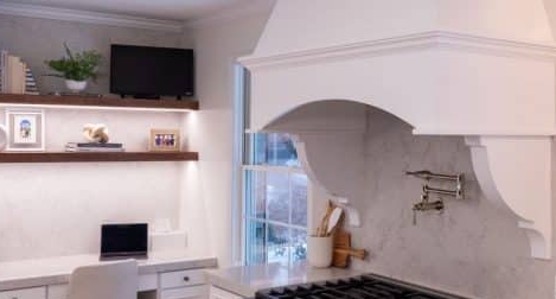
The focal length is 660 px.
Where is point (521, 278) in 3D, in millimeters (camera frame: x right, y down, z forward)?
(885, 468, 2349)

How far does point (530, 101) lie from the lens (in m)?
2.24

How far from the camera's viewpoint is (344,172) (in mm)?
3010

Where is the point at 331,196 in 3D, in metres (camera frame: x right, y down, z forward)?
(0.25, 0.22, 3.04)

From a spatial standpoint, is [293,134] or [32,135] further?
[32,135]

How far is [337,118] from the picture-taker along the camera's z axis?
9.76ft

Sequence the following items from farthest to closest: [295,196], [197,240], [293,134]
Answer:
[197,240]
[295,196]
[293,134]

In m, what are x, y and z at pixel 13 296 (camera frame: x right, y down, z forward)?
(-1.49, 0.82, 3.69)

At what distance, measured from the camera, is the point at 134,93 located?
14.8 feet

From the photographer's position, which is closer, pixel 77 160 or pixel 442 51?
pixel 442 51

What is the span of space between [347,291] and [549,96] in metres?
1.09

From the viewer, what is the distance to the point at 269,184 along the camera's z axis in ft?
13.3

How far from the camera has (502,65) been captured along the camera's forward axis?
7.15 ft

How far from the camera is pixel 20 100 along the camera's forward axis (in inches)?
160

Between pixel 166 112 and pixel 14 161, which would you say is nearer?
pixel 14 161

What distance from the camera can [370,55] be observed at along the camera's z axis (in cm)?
225

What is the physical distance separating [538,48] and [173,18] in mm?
2959

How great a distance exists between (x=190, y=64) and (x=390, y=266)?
2.36 meters

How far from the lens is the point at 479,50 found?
2116 millimetres

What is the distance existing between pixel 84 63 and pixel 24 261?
134 cm

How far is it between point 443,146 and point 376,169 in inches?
16.9

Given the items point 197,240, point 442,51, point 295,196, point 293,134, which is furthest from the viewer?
point 197,240

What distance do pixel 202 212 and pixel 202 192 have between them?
141 mm
